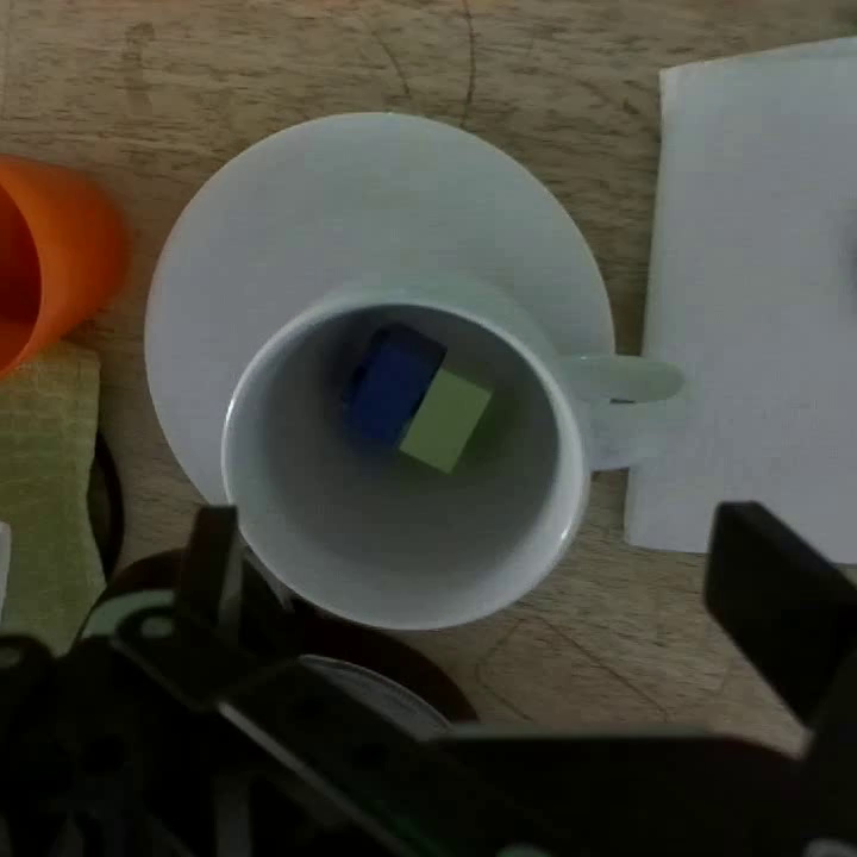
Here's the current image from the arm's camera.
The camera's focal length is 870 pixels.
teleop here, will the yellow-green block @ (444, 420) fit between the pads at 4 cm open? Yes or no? yes
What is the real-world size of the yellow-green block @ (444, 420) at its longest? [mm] 31 mm
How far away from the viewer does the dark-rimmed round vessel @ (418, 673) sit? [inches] 13.7 in
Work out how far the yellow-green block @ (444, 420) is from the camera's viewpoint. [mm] 285 mm
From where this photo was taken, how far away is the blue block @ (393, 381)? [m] 0.286 m
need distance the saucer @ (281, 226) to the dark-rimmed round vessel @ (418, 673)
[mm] 182 mm
